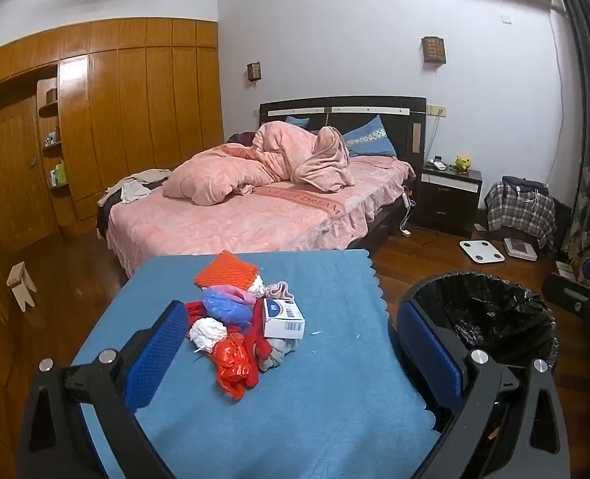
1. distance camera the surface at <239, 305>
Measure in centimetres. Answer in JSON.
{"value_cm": 40.1}
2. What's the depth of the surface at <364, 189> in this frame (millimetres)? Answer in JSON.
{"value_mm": 1346}
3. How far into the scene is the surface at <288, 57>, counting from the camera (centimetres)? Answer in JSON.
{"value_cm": 238.2}
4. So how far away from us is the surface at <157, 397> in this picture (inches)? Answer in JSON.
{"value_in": 11.1}
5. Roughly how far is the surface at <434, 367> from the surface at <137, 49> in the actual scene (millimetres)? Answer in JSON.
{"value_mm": 3622}
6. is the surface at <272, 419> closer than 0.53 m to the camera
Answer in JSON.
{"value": true}
